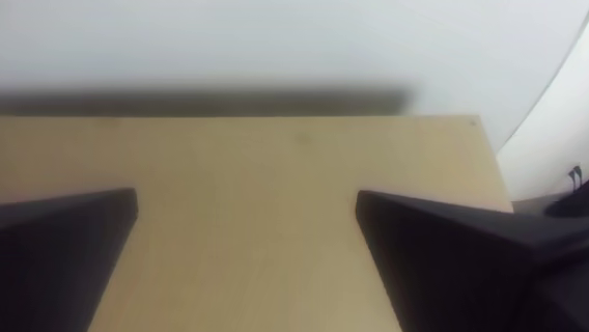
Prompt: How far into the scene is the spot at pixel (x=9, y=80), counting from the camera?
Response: 0.558 m.

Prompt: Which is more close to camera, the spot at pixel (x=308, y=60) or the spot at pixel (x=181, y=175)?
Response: The spot at pixel (x=181, y=175).

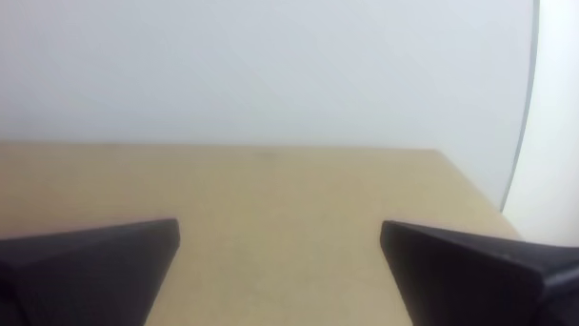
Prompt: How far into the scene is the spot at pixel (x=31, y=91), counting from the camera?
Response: 0.647 m.

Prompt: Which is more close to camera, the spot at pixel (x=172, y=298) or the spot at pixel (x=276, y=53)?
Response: The spot at pixel (x=172, y=298).

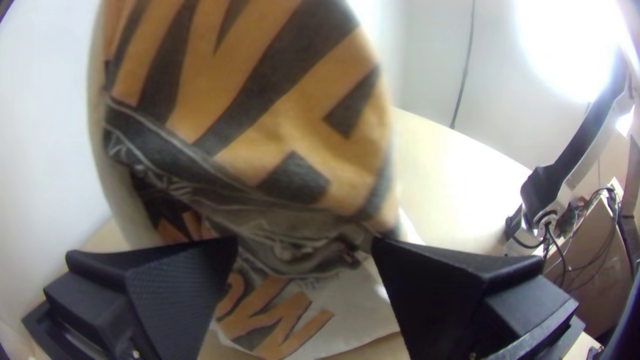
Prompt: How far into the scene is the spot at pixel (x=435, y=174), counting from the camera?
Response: 0.399 m.

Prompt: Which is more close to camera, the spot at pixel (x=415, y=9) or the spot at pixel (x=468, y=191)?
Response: The spot at pixel (x=468, y=191).

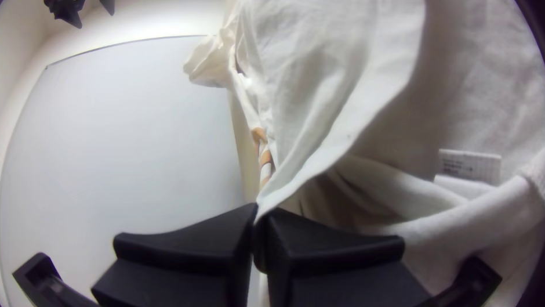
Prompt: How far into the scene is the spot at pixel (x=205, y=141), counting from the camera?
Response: 0.632 m.

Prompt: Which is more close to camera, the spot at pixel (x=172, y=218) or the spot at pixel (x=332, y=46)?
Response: The spot at pixel (x=332, y=46).

